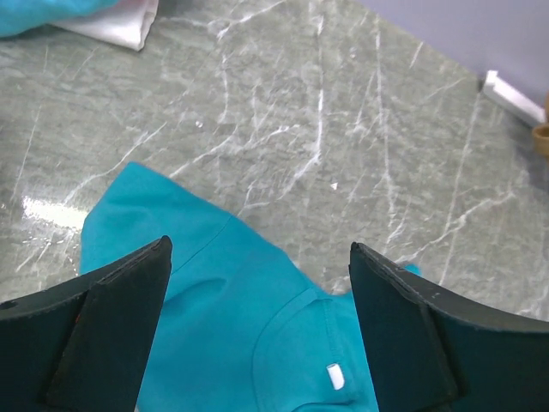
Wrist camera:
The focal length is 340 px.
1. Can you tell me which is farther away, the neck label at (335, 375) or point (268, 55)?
point (268, 55)
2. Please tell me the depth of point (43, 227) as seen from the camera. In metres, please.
roughly 0.284 meters
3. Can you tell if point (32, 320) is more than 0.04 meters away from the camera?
yep
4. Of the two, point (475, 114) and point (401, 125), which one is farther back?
point (475, 114)
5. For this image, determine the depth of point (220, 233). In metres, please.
roughly 0.327 meters
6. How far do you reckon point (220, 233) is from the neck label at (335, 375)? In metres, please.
roughly 0.193 meters
